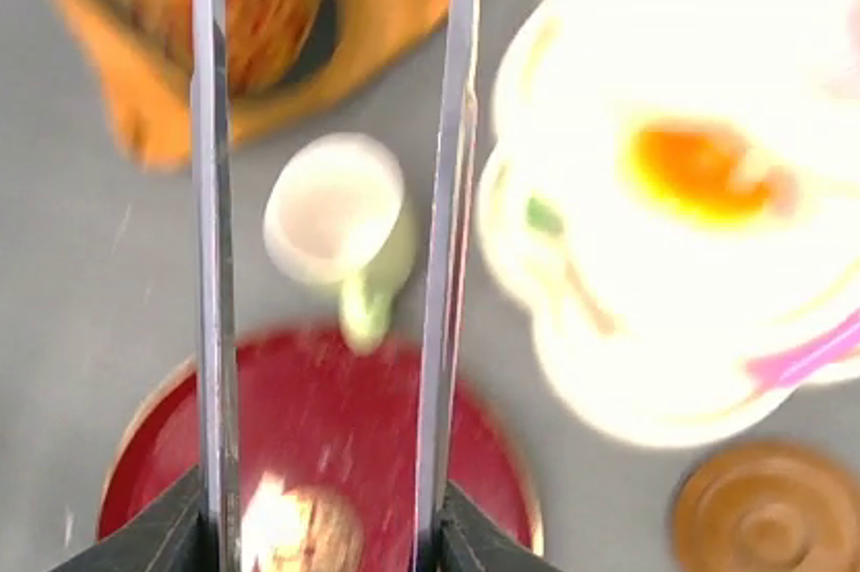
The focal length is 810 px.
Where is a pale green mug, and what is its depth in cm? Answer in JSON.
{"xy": [340, 230], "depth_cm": 53.6}
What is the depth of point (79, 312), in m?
0.64
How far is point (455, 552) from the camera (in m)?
0.10
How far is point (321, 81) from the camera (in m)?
0.57
